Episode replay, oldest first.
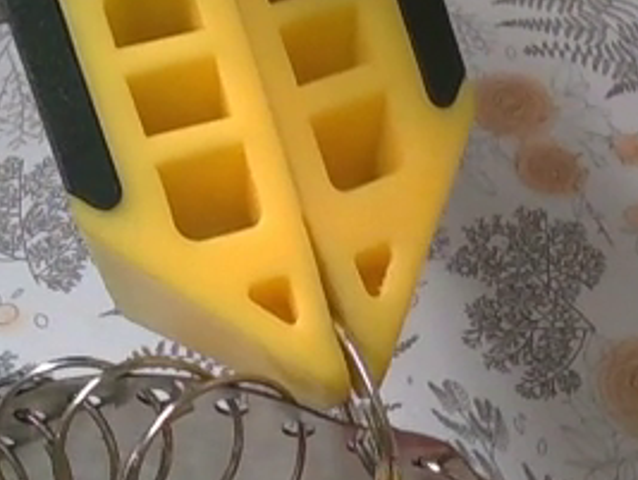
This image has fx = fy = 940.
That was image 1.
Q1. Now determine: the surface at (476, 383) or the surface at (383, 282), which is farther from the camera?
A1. The more distant is the surface at (476, 383).

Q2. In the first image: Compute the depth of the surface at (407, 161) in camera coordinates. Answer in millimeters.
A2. The surface at (407, 161) sits about 114 mm away.

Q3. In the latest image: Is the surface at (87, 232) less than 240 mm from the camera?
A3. yes

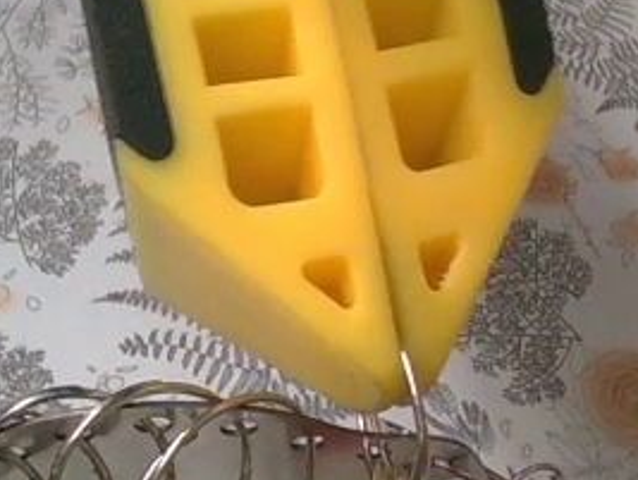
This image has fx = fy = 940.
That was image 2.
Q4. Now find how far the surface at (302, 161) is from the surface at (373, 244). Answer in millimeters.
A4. About 14 mm, straight-line.

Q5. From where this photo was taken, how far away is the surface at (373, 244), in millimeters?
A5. Looks like 100 mm.

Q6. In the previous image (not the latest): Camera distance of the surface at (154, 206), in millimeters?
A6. The depth is 108 mm.

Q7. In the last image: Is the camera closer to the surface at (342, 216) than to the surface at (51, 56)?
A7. yes

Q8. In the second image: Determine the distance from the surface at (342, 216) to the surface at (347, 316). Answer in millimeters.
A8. ~11 mm

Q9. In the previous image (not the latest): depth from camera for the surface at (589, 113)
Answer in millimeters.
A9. About 404 mm.

